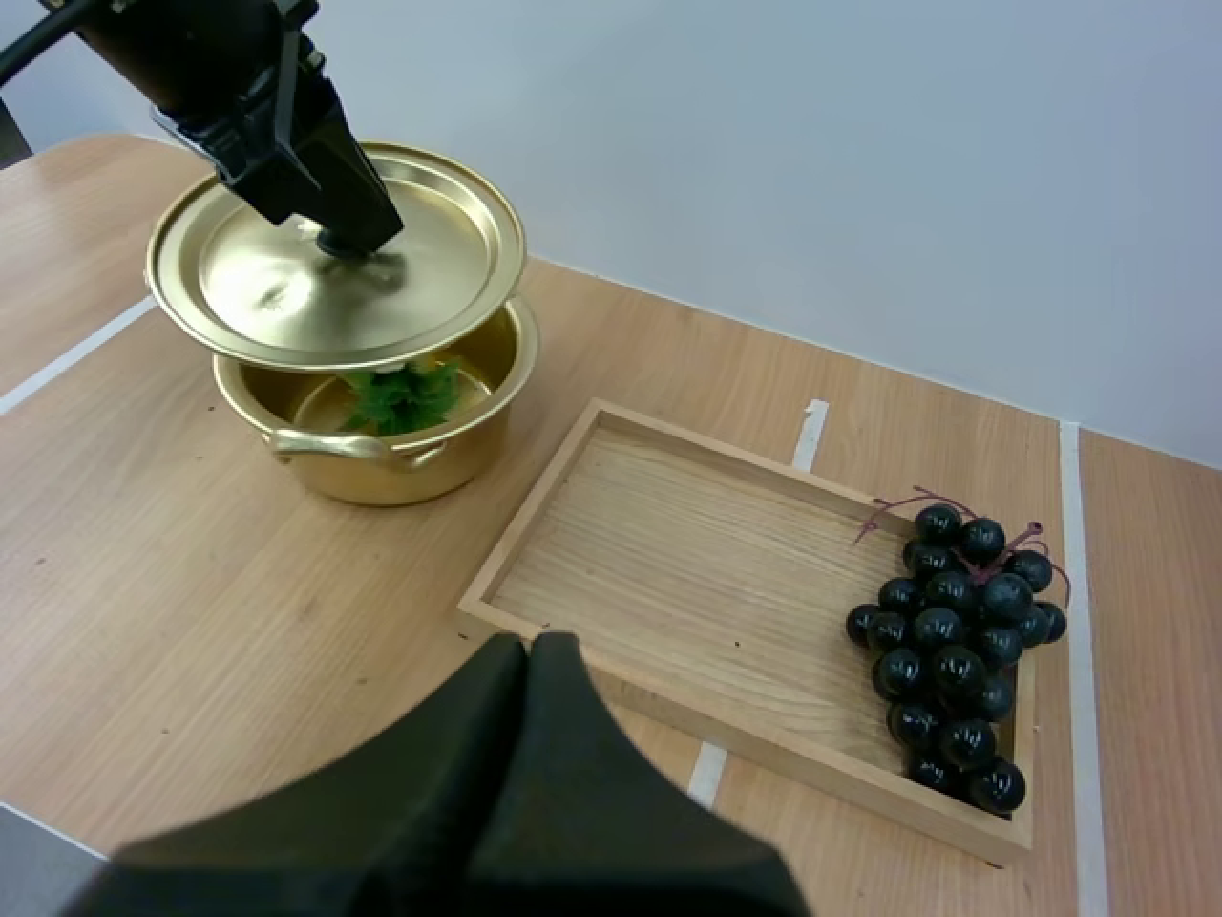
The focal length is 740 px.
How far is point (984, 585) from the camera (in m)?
0.33
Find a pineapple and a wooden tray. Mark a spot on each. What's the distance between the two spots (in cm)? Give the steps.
Pineapple: at (405, 396), depth ≈ 38.6 cm
Wooden tray: at (650, 554), depth ≈ 39.1 cm
Difference in the image plane ≈ 15.2 cm
Depth difference = 39.1 - 38.6 = 0.5 cm
Distance = √(difference in the image plane² + depth difference²) = √(15.2² + 0.5²) = 15.2 cm
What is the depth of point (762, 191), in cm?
47.4
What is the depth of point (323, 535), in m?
0.39
